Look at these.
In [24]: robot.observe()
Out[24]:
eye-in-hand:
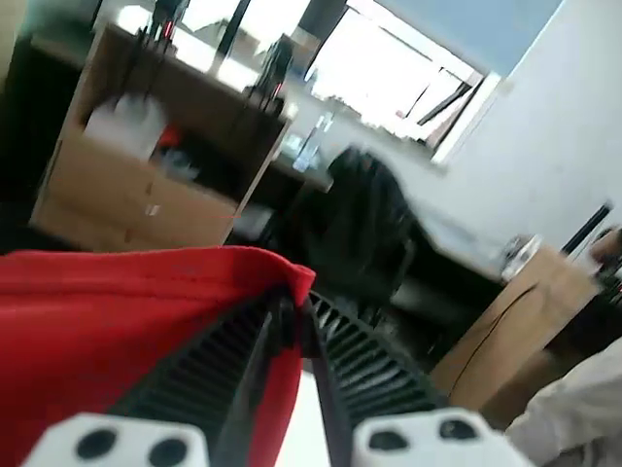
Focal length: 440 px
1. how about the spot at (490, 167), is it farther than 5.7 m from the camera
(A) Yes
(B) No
B
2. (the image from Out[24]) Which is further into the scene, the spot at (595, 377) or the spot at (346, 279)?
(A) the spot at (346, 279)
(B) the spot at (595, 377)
A
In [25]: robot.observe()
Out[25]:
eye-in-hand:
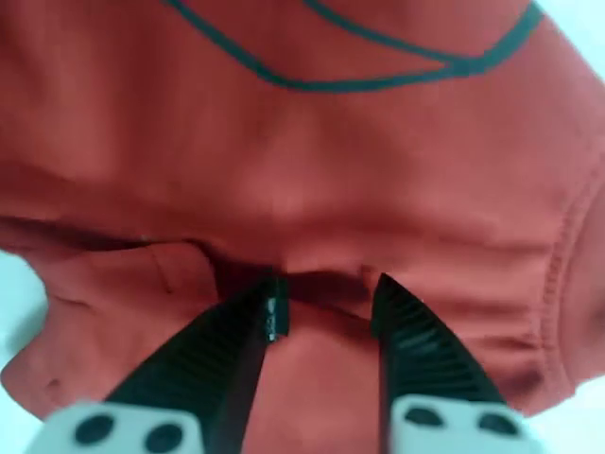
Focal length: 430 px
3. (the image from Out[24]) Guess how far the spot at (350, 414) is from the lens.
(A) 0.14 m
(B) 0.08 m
B
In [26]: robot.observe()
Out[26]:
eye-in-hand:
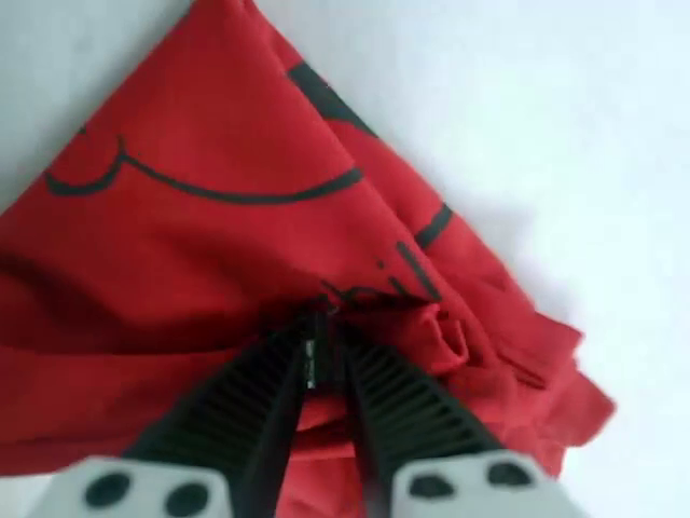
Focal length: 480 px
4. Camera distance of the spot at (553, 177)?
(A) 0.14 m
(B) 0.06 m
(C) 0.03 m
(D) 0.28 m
A
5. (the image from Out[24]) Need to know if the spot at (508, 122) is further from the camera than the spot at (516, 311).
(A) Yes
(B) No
A
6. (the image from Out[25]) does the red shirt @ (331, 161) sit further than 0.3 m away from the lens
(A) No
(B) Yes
A
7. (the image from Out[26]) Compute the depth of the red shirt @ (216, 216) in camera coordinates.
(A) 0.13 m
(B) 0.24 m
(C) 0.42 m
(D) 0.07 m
A
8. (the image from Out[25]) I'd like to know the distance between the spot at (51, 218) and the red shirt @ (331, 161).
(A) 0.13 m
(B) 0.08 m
B
